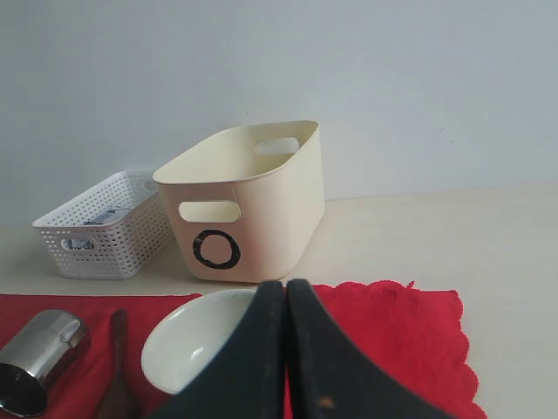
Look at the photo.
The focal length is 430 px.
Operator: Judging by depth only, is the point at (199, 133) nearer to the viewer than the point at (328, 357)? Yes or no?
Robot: No
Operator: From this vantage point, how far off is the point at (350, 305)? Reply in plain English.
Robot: 374 mm, roughly.
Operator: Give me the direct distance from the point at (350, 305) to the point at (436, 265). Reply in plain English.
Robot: Around 128 mm.
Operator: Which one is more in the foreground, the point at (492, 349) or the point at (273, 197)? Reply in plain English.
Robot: Pretty sure it's the point at (492, 349).
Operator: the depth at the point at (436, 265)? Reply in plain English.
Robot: It's roughly 450 mm from the lens.
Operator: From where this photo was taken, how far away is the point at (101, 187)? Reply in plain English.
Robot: It's roughly 670 mm from the lens.
